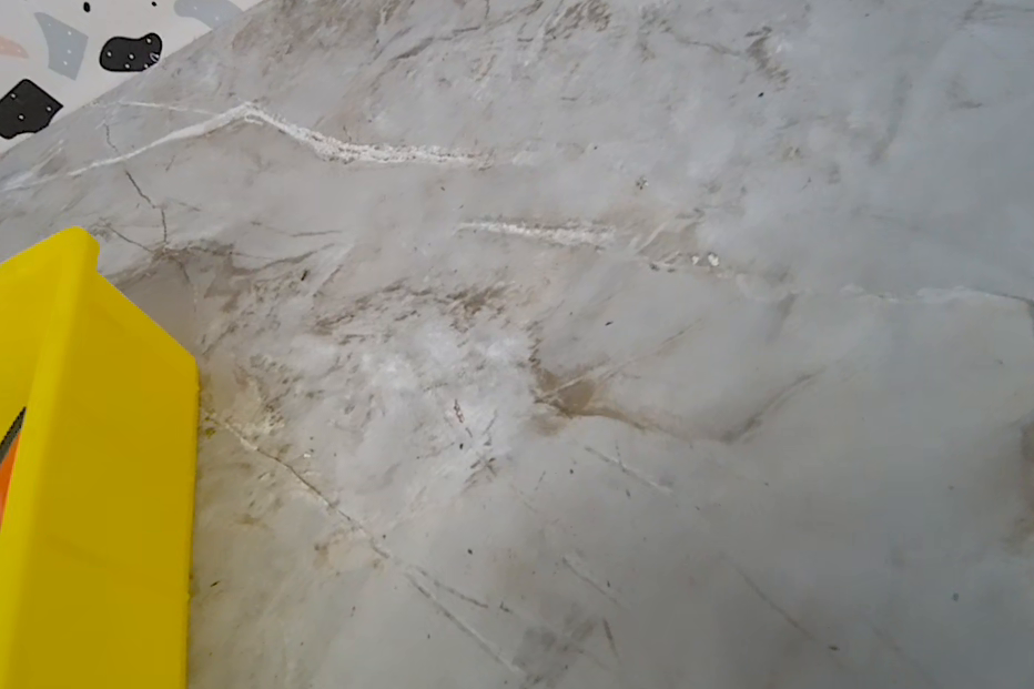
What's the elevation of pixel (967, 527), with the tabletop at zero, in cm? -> roughly 0.0 centimetres
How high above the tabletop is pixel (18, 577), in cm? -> roughly 7.3 centimetres
